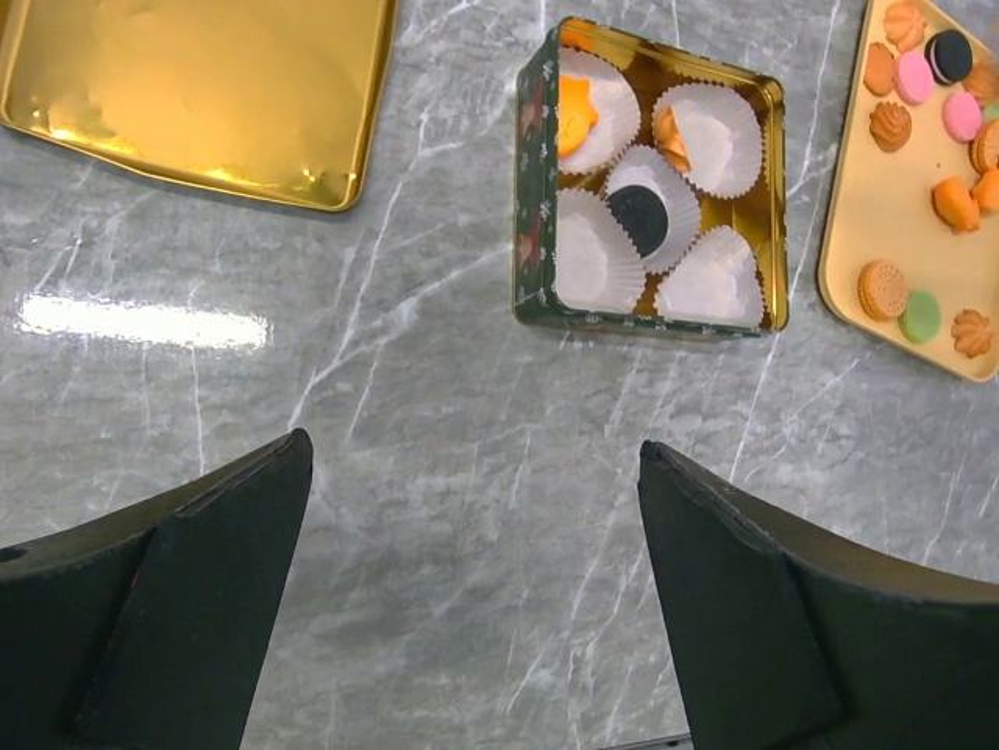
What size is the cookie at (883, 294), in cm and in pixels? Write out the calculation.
Actual size ≈ 4.9 cm
Opposite edges: (883, 260), (883, 321)
Size in pixels = 321 - 260 = 61 px
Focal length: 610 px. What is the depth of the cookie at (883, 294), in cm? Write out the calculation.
Depth = focal length · actual size / size in pixels = 610 · 4.9 / 61 = 49.0 cm
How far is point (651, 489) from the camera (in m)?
0.14
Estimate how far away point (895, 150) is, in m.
0.51
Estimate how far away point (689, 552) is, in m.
0.11
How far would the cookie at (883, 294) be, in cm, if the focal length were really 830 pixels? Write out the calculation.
Depth = focal length · actual size / size in pixels = 830 · 4.9 / 61 = 66.7 cm
